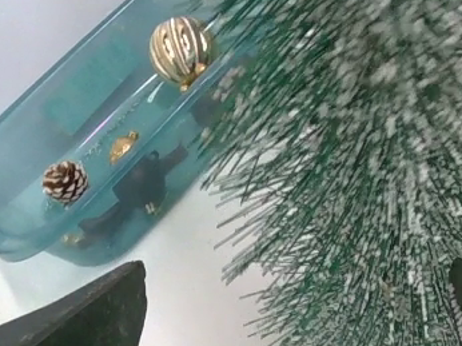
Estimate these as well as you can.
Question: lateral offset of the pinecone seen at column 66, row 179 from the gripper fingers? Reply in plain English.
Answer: For the pinecone seen at column 66, row 179: 9.4 inches to the left.

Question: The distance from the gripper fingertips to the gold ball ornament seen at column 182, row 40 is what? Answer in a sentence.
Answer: I'd put it at 17.7 inches.

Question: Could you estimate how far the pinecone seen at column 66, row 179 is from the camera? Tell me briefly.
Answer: Depth: 20.7 inches.

